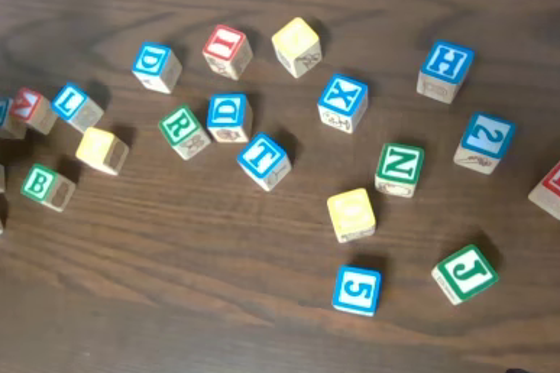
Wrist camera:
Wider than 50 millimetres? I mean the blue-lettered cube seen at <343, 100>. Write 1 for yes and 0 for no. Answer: 0
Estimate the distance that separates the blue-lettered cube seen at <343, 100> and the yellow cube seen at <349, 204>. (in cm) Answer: 8.6
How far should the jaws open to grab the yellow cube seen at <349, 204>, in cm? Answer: 2.9
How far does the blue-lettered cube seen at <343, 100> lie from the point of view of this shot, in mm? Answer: 370
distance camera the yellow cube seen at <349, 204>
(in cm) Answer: 35.1
